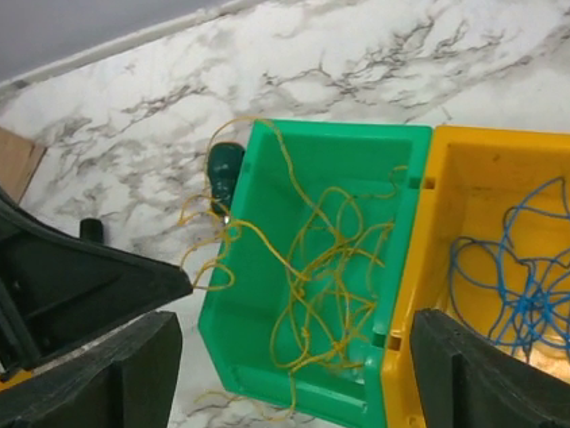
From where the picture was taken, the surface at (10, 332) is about 24 cm away.
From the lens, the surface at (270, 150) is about 35 cm away.
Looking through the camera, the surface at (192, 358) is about 42 cm away.
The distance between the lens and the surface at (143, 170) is 51 cm.
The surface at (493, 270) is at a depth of 33 cm.
